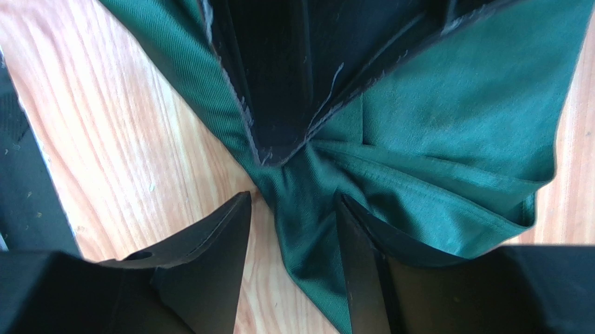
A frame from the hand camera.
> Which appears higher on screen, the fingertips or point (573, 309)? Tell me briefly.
In the camera image, the fingertips appear higher than point (573, 309).
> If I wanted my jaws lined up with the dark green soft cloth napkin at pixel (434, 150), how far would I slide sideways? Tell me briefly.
For the dark green soft cloth napkin: 8.2 cm right.
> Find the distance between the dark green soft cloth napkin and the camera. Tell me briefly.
Its depth is about 17.3 cm.
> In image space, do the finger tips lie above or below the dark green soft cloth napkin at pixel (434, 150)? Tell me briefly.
In the picture, the finger tips are below the dark green soft cloth napkin at pixel (434, 150).
